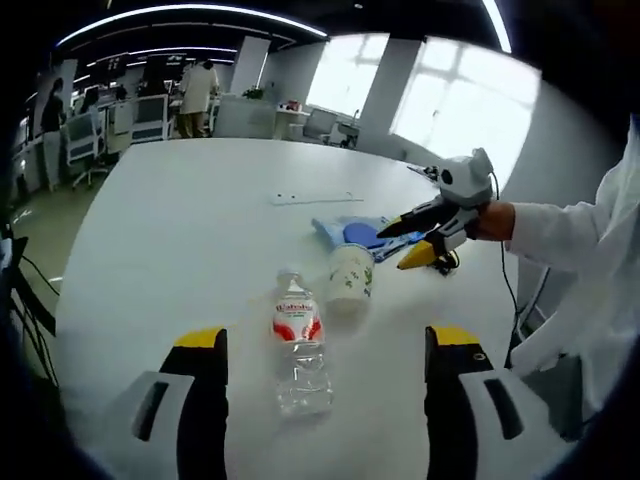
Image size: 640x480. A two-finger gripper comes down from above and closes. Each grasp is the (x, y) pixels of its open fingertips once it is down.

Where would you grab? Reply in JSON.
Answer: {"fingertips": [[258, 335], [327, 334]]}

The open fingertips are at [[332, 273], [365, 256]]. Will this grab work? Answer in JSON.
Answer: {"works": false, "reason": "slips"}

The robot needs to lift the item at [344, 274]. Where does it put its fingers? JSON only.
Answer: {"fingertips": [[322, 274], [374, 288]]}

